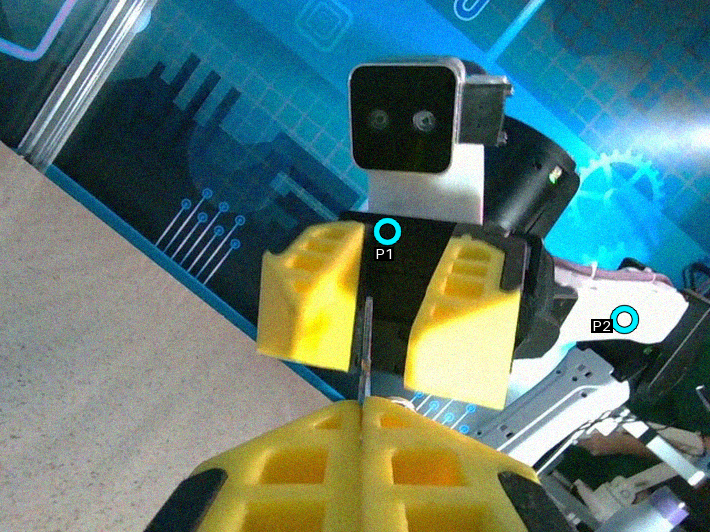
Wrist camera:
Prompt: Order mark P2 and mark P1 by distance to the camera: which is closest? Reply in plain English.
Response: Depth-wise, of mark P2 and mark P1, the nearer is mark P1.

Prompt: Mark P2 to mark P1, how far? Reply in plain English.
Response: Measured in 3D, the distance from mark P2 to mark P1 is 0.291 m.

